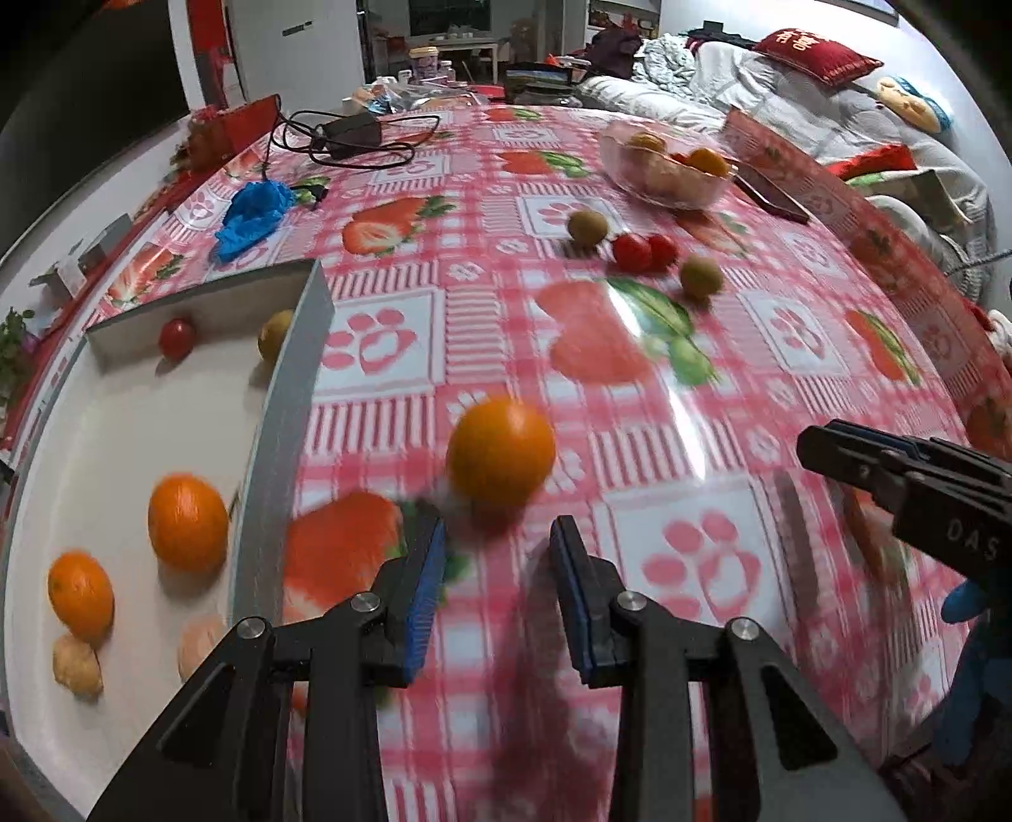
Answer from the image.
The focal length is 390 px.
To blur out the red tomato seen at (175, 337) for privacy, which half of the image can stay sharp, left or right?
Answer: right
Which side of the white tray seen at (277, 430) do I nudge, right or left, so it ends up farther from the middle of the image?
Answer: right
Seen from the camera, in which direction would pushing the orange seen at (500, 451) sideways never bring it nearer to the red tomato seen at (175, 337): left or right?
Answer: right
